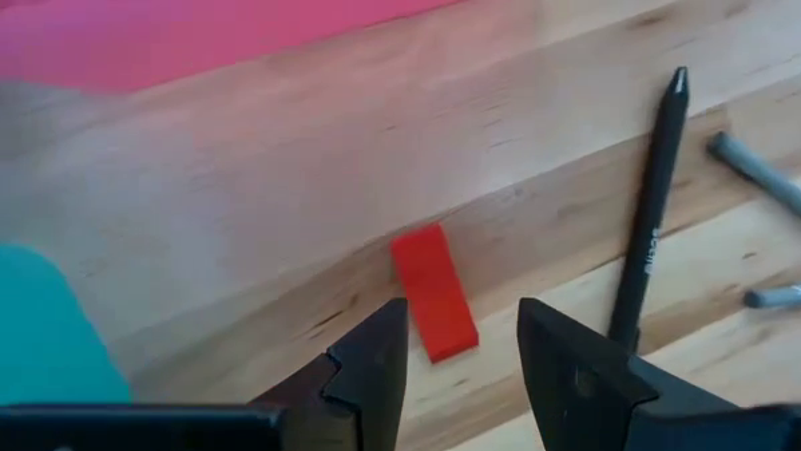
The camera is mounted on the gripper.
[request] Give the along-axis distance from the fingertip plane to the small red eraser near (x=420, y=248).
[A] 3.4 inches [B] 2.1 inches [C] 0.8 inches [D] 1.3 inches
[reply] B
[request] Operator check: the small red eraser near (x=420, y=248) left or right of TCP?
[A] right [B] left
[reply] B
